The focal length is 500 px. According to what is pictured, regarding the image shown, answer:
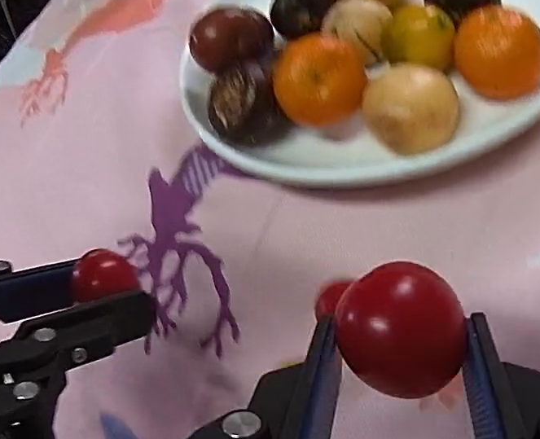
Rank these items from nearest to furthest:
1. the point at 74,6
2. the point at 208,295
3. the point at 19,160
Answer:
the point at 208,295
the point at 19,160
the point at 74,6

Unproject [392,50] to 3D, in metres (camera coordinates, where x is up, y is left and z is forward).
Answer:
(0.086, -0.059, 0.238)

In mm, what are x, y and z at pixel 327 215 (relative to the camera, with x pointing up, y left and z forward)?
(2, -29, 247)

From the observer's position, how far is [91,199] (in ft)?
1.111

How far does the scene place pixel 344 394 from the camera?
8.06 inches

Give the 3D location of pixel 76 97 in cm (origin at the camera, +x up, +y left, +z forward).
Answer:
(10.3, 17.7, 41.5)

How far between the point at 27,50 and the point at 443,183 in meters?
0.510

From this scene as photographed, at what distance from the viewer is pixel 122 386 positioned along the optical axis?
260 millimetres

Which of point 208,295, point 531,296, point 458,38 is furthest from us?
point 208,295

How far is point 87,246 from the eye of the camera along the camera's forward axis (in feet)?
1.052

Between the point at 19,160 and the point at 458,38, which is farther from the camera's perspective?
the point at 19,160

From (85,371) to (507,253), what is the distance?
0.787 feet

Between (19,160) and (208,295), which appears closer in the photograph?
(208,295)

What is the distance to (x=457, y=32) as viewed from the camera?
0.223 metres

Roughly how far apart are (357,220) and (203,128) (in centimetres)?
9.7

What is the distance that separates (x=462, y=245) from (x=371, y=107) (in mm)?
76

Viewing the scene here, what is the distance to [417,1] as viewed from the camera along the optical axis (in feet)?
0.950

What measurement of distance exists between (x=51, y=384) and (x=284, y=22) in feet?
0.800

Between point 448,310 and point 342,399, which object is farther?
point 342,399

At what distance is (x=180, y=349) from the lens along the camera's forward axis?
0.828 ft

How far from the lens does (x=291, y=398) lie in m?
0.094

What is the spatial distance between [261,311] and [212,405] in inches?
2.05

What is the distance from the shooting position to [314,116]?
234 mm
